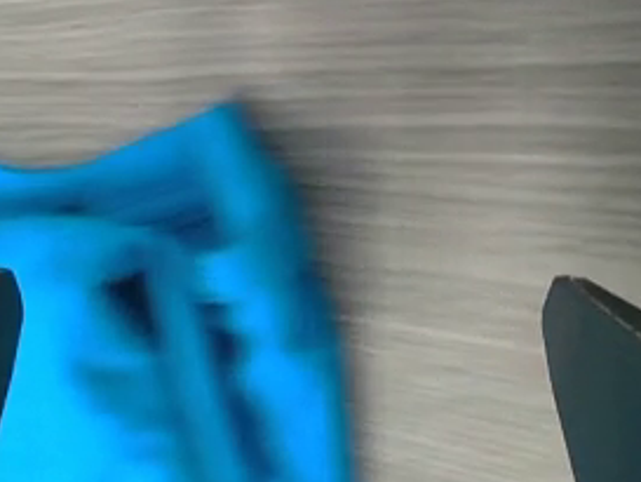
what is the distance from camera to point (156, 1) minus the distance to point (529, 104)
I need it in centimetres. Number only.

4.5

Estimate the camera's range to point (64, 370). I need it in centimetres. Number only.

20.2

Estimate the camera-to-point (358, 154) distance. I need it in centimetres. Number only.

18.8

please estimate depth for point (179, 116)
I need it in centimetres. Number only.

21.5

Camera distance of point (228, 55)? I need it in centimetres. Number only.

20.2

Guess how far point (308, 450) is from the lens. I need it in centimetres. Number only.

20.6

